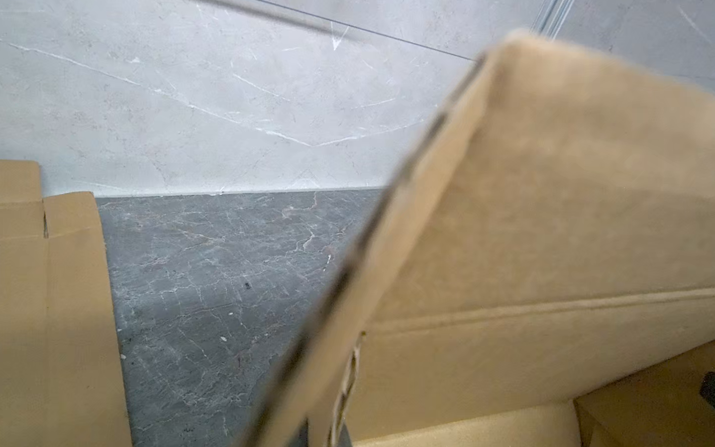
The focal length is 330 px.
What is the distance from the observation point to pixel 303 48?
445mm

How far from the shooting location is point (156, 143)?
390mm

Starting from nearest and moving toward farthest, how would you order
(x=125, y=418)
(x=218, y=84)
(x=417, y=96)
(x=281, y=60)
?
(x=125, y=418)
(x=218, y=84)
(x=281, y=60)
(x=417, y=96)

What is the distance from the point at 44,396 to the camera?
18.2 centimetres

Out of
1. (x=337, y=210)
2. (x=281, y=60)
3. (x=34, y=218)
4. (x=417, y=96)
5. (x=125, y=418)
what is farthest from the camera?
(x=417, y=96)

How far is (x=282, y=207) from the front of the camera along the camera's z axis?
1.512 feet

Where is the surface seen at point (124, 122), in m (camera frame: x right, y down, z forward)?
(-0.273, -0.110, 0.359)

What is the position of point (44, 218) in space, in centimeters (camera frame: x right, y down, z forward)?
(-31.1, -0.5, 29.3)

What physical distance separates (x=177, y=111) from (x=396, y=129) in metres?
0.374

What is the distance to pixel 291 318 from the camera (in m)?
0.303

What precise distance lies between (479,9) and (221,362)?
0.639m

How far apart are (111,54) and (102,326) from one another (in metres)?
0.266

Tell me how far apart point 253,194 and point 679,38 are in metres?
0.687

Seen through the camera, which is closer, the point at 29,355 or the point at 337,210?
the point at 29,355

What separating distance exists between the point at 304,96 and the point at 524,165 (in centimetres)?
47.0

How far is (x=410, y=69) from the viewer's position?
1.882 ft

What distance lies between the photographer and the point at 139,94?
355 millimetres

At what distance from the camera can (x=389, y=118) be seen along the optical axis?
60.2 cm

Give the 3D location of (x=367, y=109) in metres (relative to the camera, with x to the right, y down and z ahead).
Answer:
(0.013, -0.176, 0.561)

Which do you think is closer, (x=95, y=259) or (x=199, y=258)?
(x=95, y=259)

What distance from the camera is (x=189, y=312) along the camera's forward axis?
27.0cm

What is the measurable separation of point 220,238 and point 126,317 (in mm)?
132

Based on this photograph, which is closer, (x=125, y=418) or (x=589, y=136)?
(x=589, y=136)
